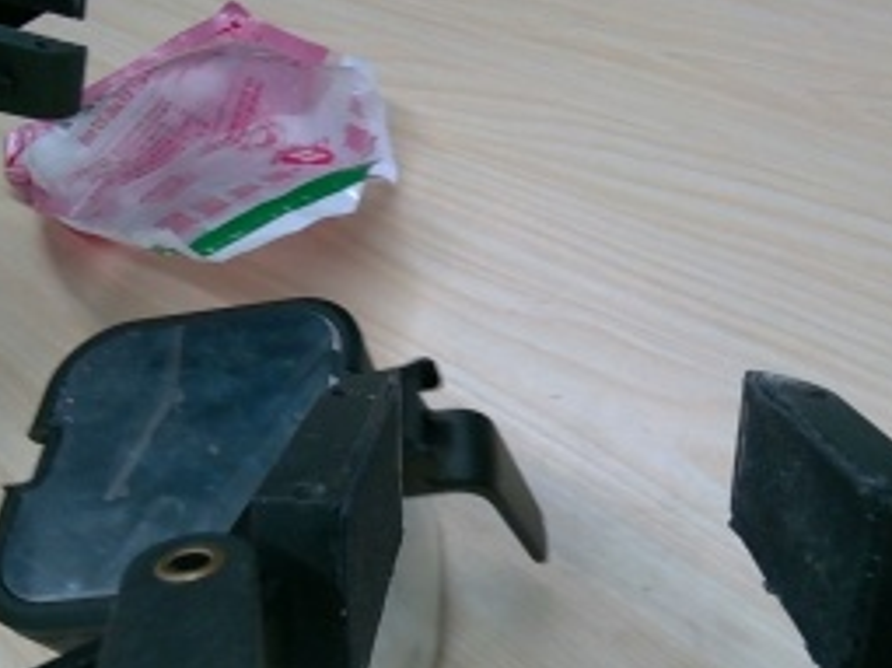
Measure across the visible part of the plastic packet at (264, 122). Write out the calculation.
True span ~ 12.8 cm
Endpoints: (83, 230), (363, 64)
Span in the image = sqrt((363 - 83)**2 + (230 - 64)**2) = 326 px
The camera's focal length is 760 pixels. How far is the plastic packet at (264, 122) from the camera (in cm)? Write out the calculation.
Depth = focal length * true span / span in the image = 760 * 12.8 / 326 = 29.8 cm
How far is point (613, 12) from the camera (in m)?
0.39
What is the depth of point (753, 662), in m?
0.20
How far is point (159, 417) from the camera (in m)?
0.17
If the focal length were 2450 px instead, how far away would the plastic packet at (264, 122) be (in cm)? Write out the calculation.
Depth = focal length * true span / span in the image = 2450 * 12.8 / 326 = 96.2 cm
